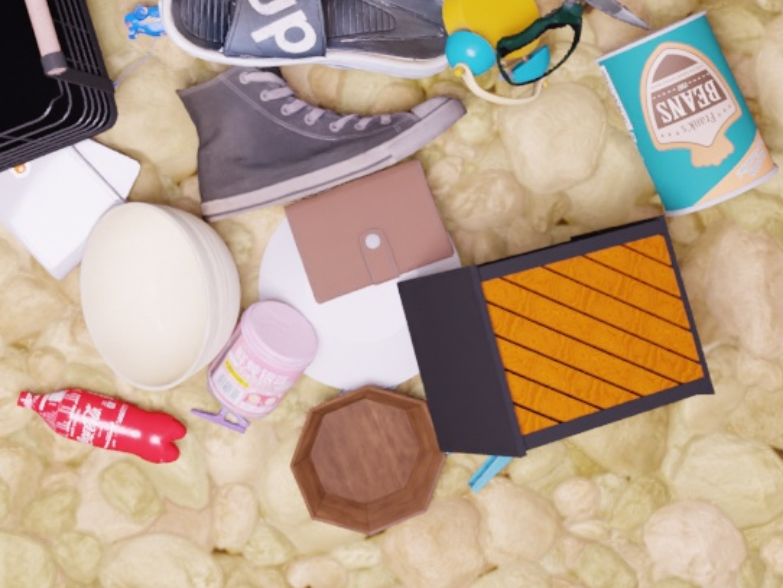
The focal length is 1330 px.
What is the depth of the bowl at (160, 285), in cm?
107.9
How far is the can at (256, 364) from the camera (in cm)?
108.3
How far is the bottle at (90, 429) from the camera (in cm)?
110.3
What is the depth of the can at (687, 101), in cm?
110.5
